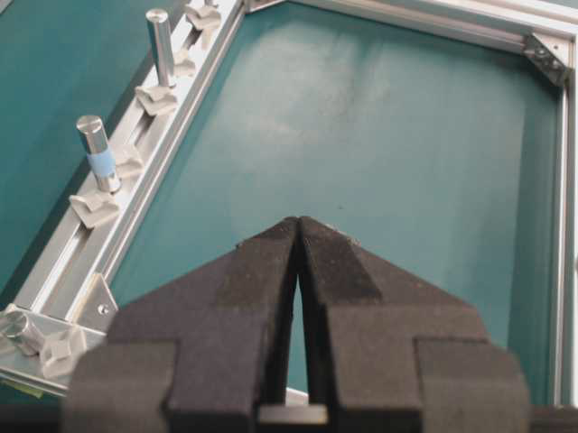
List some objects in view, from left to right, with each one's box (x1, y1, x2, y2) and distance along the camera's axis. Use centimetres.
- aluminum frame: [0, 0, 578, 406]; 29.0 cm
- metal cylinder: [0, 311, 44, 356]; 25.1 cm
- metal cylinder: [77, 115, 121, 192]; 27.1 cm
- metal cylinder: [146, 8, 176, 87]; 31.8 cm

